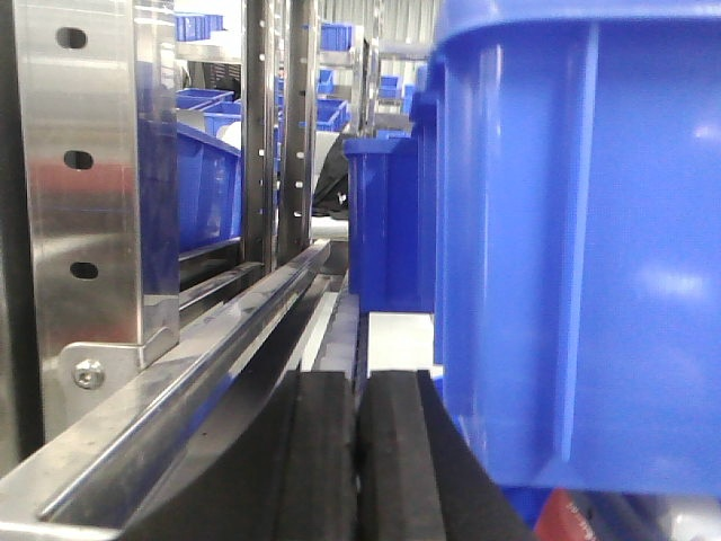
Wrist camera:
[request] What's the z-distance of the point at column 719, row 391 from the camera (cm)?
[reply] 20.3 cm
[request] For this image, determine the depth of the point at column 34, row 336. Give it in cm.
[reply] 27.9 cm
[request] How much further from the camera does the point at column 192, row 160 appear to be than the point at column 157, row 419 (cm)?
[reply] 44.2 cm
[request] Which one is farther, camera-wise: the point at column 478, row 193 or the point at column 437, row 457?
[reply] the point at column 478, row 193
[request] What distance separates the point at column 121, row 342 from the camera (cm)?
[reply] 27.7 cm
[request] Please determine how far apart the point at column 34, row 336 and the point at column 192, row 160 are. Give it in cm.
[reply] 43.7 cm
